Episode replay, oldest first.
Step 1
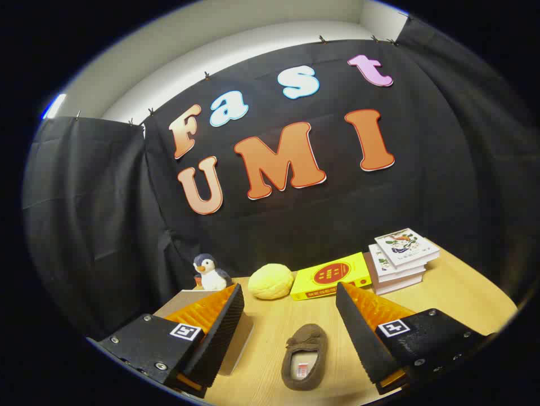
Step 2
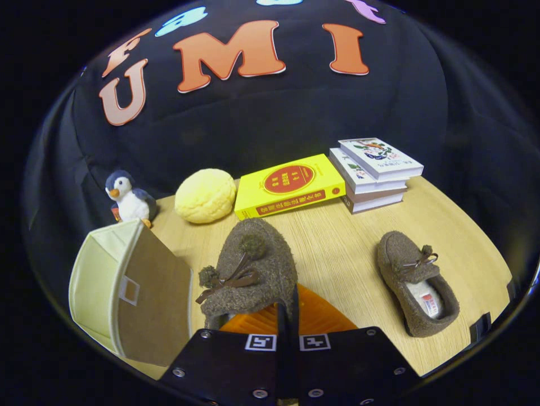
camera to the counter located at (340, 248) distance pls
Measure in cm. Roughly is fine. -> about 33 centimetres
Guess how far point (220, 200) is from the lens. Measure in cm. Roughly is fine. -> about 43 centimetres
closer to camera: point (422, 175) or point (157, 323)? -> point (157, 323)
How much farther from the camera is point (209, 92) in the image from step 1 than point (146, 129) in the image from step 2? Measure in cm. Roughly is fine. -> 32 centimetres
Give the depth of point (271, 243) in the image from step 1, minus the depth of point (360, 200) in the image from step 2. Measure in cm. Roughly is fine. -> 48 centimetres
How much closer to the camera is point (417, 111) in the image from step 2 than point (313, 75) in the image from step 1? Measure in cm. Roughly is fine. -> 17 centimetres
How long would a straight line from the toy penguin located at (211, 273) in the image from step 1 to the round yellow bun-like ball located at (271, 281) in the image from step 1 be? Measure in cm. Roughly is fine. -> about 29 centimetres
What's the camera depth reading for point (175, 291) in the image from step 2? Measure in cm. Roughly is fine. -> about 25 centimetres
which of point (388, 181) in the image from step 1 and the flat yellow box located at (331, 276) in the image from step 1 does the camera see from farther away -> point (388, 181) in the image from step 1
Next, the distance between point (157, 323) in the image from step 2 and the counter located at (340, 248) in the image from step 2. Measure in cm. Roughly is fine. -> about 35 centimetres
